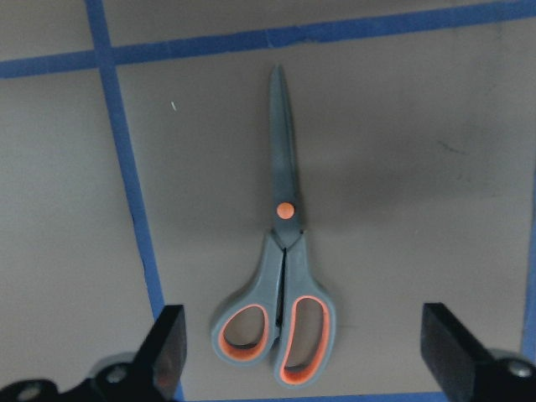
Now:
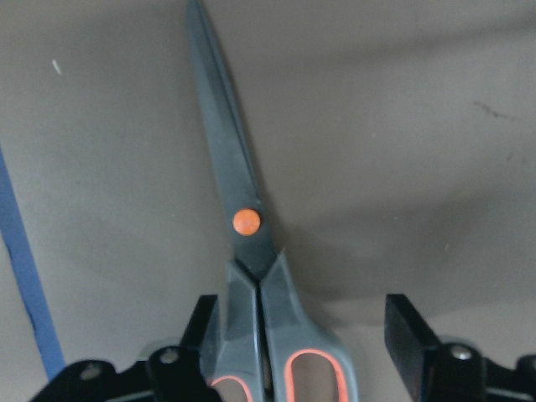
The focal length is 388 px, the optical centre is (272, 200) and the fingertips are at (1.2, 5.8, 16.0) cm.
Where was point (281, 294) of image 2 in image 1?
[298, 260]
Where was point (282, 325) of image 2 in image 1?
[295, 279]
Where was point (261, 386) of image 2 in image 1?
[275, 314]
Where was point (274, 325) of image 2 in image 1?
[290, 278]
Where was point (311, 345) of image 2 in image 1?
[311, 293]
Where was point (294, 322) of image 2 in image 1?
[304, 278]
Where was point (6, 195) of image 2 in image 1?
[134, 181]
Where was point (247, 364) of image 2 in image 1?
[269, 299]
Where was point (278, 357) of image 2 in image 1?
[289, 298]
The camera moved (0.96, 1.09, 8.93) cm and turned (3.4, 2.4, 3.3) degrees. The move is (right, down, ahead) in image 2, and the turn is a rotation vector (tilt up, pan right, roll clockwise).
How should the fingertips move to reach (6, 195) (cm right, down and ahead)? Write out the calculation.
Same point in image 1: (134, 181)
Lens distortion: small
With the camera's turn undone = (134, 181) rotated by (-3.4, -2.4, -3.3) degrees = (115, 212)
Parallax in x = 115 − 6 = 109 px
Pixels from centre = 115 − 272 = -157 px
Depth = (focal length × move right − pixels from centre × move ahead) / parallax = (388 × 0.96 − (-157) × 8.93) / 109 = (372.48 − (-1402.01)) / 109 = 1774.49 / 109 = 16.3 cm
Right of the camera = (x − centre x) × depth / focal length = (6 − 272) × 16.3 / 388 = -11.2 cm
Down from the camera = (y − centre y) × depth / focal length = (195 − 200) × 16.3 / 388 = -0.2 cm
From the fingertips = (right, down, depth) − fingertips = (-11.2, -0.2, 16.3) − (1.2, 5.8, 16.0) = (-12.4, -6.0, 0.3) cm
Between the fingers? no
